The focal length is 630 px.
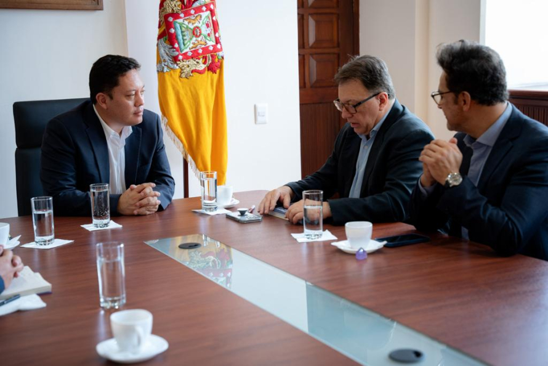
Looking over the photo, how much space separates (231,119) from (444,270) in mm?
2731

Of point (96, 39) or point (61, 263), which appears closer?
point (61, 263)

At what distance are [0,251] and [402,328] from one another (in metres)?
1.02

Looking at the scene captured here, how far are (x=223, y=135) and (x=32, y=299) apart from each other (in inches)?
97.8

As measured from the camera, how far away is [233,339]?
118cm

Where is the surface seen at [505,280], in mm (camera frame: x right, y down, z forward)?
(531, 224, 1459)

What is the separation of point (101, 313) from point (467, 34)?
3541 millimetres

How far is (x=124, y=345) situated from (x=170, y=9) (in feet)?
8.93

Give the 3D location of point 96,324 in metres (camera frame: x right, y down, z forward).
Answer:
(-0.36, 0.28, 1.28)

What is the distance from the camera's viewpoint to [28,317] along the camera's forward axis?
133cm

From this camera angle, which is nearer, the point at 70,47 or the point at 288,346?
the point at 288,346

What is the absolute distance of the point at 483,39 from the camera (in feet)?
13.5

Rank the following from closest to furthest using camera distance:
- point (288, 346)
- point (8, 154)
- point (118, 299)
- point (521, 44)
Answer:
point (288, 346) → point (118, 299) → point (8, 154) → point (521, 44)

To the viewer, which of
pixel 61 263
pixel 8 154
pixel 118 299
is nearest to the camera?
pixel 118 299

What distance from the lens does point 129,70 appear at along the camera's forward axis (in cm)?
277

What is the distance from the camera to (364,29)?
16.4 feet

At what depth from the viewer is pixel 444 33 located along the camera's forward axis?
4.41 meters

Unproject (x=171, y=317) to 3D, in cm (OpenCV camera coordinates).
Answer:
(-21, 28, 130)

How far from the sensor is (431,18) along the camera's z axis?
453 cm

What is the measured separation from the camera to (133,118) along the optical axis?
2727 millimetres

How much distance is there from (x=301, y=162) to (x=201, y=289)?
142 inches

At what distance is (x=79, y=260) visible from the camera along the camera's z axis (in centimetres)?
179

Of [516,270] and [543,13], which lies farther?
[543,13]
